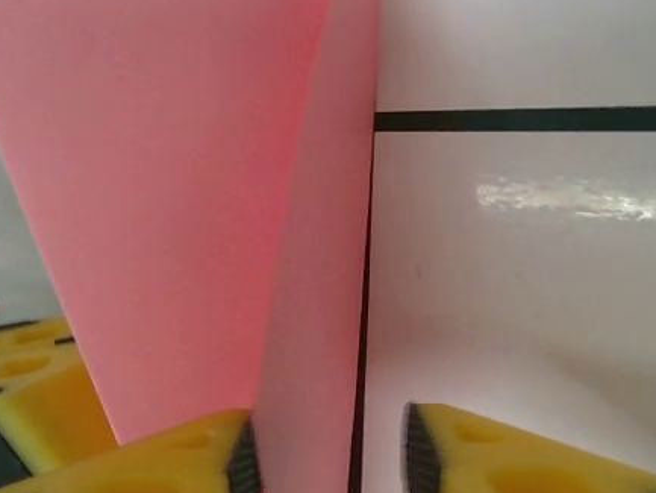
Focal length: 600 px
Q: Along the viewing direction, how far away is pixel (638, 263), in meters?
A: 0.097 m
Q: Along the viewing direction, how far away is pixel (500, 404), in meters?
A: 0.113 m
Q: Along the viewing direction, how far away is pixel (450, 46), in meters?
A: 0.111 m
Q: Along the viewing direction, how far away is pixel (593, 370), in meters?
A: 0.103 m
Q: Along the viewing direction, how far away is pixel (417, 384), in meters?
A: 0.123 m
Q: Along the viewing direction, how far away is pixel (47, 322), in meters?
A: 0.150 m
